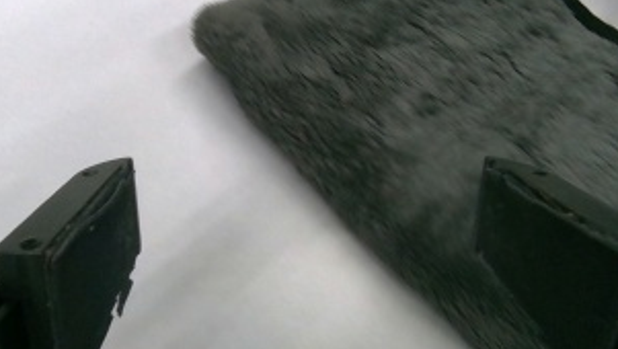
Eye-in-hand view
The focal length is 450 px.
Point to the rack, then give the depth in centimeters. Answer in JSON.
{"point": null, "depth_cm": null}
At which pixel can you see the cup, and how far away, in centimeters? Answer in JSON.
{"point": null, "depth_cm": null}
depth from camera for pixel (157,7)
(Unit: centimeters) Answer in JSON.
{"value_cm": 18.2}
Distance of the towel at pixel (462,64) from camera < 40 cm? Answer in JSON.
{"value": true}
